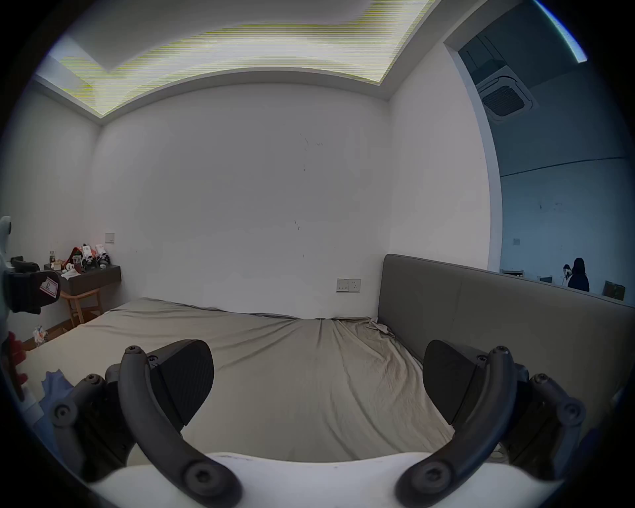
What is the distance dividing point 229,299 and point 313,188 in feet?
3.260

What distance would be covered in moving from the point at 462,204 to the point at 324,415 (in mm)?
1010

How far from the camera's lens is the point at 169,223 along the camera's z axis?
113.9 cm

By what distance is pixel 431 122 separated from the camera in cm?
80.0

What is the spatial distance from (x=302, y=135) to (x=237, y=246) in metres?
0.931

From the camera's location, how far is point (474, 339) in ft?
1.558

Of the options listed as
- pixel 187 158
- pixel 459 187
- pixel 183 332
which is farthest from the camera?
pixel 187 158

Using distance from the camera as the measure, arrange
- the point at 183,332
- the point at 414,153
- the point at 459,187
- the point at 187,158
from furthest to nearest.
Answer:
the point at 187,158
the point at 414,153
the point at 183,332
the point at 459,187

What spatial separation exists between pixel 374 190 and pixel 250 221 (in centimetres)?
92.1

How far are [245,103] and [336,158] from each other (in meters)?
0.891

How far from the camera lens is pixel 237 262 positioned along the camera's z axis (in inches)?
48.70

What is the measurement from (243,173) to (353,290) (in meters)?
1.160

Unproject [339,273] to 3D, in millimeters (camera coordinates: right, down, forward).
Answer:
(160, 134, 1335)

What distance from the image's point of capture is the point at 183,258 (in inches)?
46.42

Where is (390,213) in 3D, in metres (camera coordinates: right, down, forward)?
(0.550, -0.307, 1.339)

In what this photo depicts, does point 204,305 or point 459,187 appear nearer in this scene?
point 459,187

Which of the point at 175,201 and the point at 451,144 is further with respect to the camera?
the point at 175,201

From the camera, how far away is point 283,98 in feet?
3.784

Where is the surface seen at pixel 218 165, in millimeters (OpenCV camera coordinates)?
(-718, -649, 1154)

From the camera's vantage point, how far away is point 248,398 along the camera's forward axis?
518 mm

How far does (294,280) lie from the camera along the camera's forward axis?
130.0cm

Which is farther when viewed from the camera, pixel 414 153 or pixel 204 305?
pixel 204 305

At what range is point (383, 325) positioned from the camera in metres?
1.178
